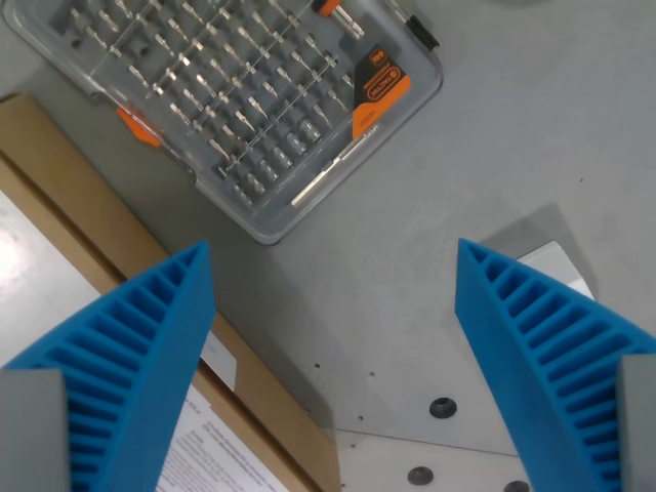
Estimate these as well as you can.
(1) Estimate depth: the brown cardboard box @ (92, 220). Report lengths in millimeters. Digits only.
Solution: 310
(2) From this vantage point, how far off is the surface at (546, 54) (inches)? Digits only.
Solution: 12.4
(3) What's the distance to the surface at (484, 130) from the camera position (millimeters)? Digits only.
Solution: 332
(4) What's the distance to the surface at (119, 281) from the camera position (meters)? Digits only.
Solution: 0.307
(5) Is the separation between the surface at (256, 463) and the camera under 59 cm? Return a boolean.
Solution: True
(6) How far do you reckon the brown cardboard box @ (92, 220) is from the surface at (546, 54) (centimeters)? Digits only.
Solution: 24.3
